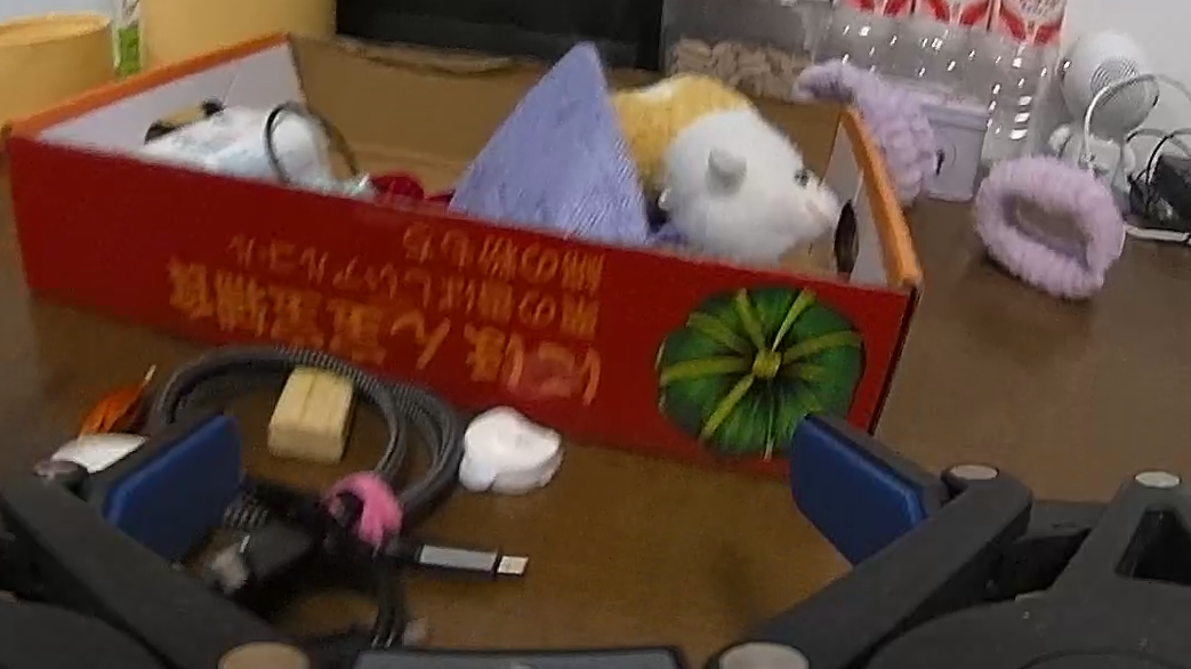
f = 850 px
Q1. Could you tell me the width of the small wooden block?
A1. roughly 0.023 m

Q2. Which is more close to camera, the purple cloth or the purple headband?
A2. the purple cloth

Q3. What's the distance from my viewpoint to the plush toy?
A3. roughly 0.277 m

